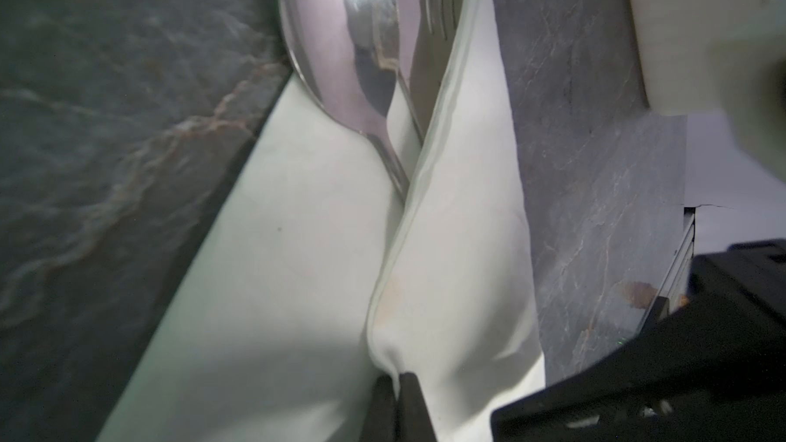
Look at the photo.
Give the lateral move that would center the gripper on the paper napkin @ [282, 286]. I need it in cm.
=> Left 2.6 centimetres
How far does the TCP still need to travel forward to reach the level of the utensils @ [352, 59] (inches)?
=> 1.1 inches
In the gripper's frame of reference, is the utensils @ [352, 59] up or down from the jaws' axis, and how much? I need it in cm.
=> Up 9.0 centimetres
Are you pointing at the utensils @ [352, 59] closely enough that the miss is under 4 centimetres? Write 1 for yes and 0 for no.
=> 0
